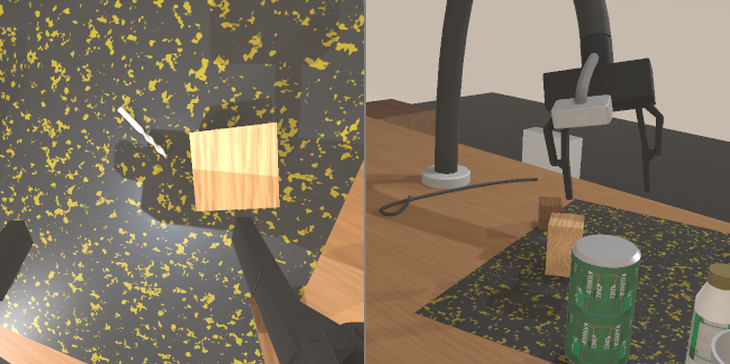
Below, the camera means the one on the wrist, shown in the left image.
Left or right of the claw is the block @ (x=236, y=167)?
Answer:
Right.
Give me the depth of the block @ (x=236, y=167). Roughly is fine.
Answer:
Around 13cm.
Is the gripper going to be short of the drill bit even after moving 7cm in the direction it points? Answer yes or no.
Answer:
Yes.
